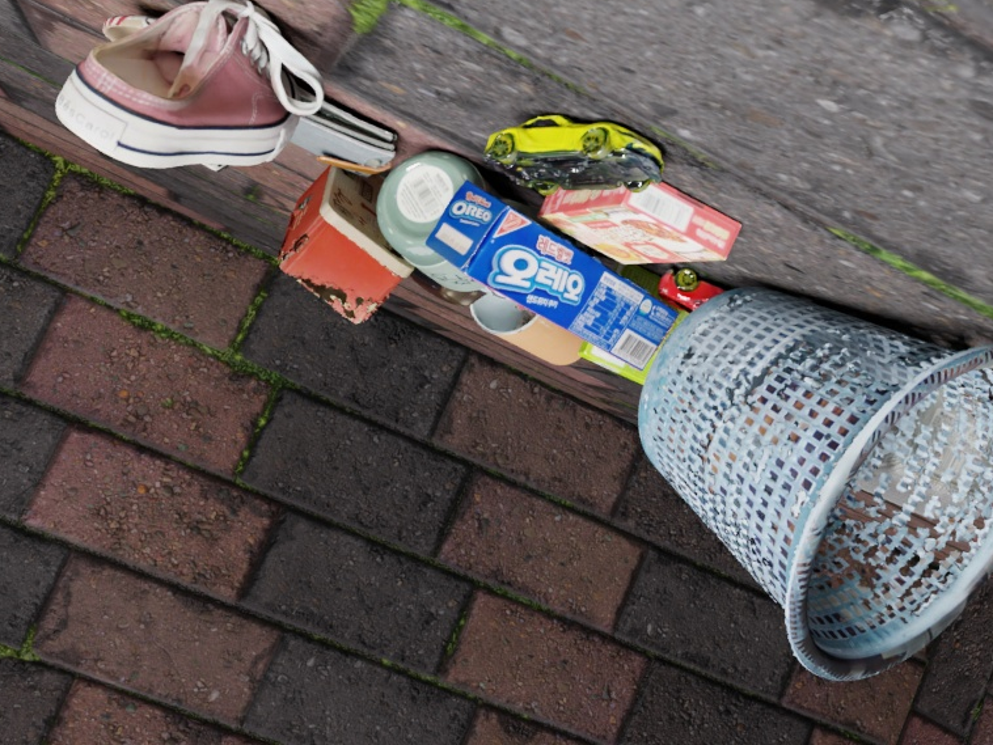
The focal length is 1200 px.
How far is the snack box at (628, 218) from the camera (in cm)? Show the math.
Edges: (552, 226), (736, 220)
True span ≈ 11.6 cm
Span in pixels = √((736 − 552)² + (226 − 220)²) = 184 px
Depth = focal length × true span ÷ span in pixels = 1200 × 11.6 ÷ 184 = 75.7 cm
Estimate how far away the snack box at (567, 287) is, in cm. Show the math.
Edges: (440, 215), (659, 348)
True span ≈ 18.2 cm
Span in pixels = √((659 − 440)² + (348 − 215)²) = 256 px
Depth = focal length × true span ÷ span in pixels = 1200 × 18.2 ÷ 256 = 85.3 cm
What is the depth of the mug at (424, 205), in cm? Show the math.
Edges: (445, 151), (445, 288)
True span ≈ 10.0 cm
Span in pixels = 288 − 151 = 137 px
Depth = focal length × true span ÷ span in pixels = 1200 × 10.0 ÷ 137 = 87.6 cm
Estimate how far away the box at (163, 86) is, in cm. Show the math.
Edges: (170, 11), (170, 168)
True span ≈ 11.3 cm
Span in pixels = 168 − 11 = 157 px
Depth = focal length × true span ÷ span in pixels = 1200 × 11.3 ÷ 157 = 86.4 cm
